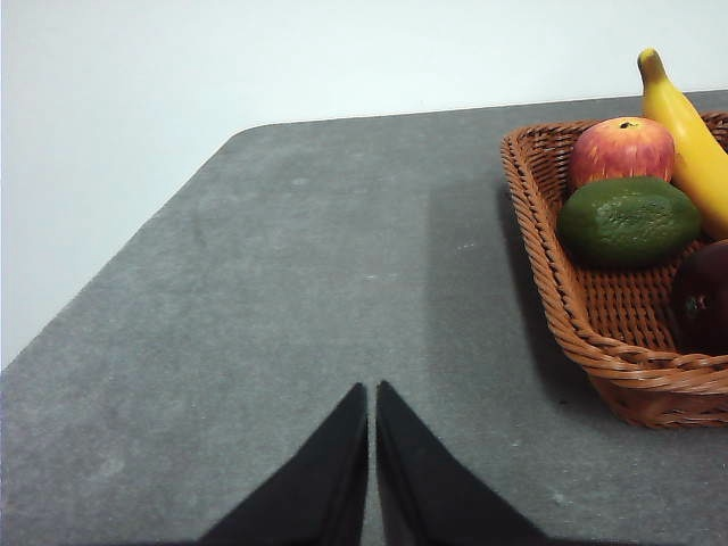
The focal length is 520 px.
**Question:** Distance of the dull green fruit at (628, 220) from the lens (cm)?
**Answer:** The dull green fruit at (628, 220) sits about 32.9 cm away.

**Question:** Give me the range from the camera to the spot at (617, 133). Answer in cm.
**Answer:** Estimated at 37.7 cm.

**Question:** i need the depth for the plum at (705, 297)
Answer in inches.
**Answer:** 10.5 in from the camera.

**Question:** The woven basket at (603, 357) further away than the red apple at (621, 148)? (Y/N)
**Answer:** N

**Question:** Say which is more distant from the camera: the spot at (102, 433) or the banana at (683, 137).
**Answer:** The banana at (683, 137) is the more distant one.

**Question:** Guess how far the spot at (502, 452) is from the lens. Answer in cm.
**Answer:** I'd estimate 26.1 cm.

